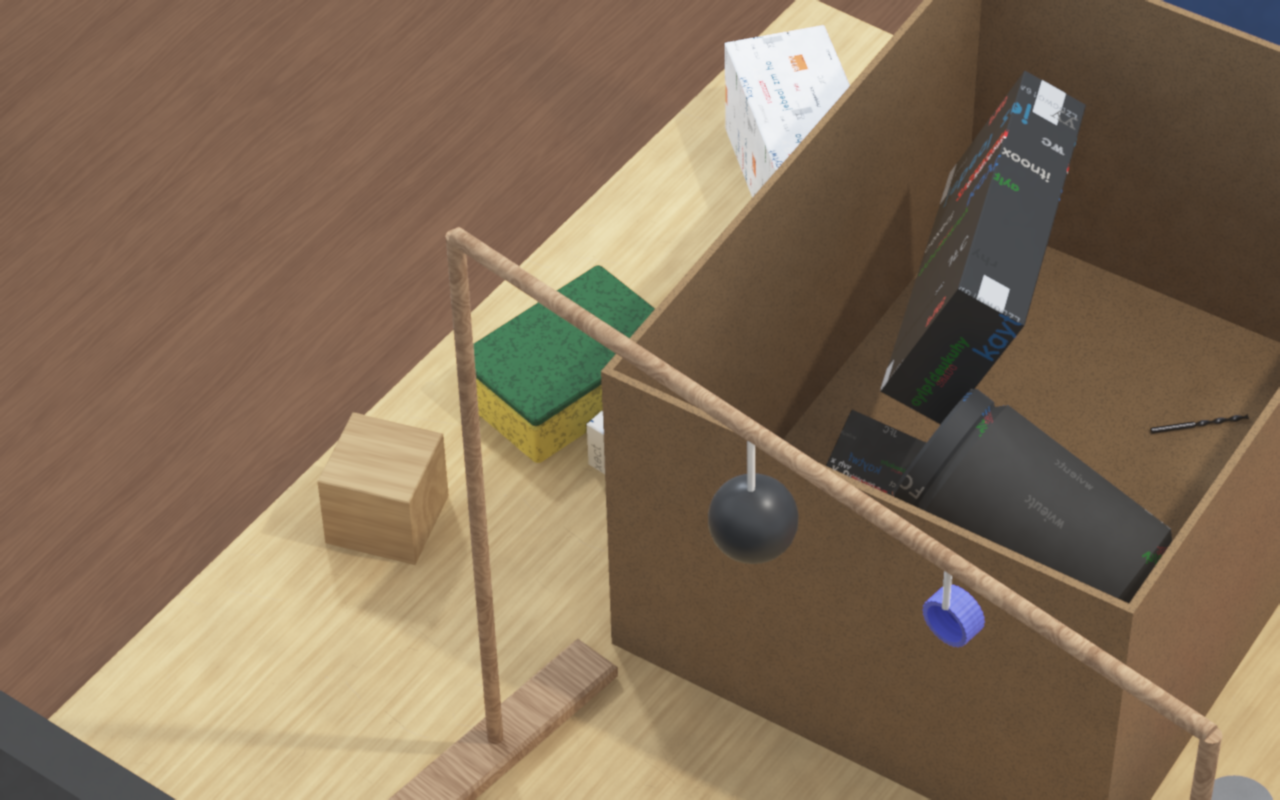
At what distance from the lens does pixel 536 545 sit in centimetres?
199.8

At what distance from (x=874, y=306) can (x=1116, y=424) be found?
0.16m

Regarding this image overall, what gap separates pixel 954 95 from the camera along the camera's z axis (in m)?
2.07

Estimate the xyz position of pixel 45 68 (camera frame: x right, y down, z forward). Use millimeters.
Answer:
(-580, -323, 3453)

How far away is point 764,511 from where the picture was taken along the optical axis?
1553 millimetres

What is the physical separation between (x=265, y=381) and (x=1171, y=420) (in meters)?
1.29

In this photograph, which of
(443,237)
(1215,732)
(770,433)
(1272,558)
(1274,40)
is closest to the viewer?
(1215,732)

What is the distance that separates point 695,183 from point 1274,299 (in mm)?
367

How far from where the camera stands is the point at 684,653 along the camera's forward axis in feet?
6.28

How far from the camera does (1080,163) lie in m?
2.08

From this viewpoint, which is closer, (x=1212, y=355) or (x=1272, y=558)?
(x=1272, y=558)

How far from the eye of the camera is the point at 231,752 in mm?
1904

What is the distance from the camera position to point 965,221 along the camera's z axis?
1.87 metres

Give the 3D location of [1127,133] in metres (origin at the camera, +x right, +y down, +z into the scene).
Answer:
(0.282, -0.154, 2.047)

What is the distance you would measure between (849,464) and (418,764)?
28.3cm

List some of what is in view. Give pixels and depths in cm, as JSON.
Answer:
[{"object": "cap", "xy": [954, 618], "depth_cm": 152.0}, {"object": "box", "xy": [985, 249], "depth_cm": 182.6}]

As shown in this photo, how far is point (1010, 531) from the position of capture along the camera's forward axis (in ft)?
5.90
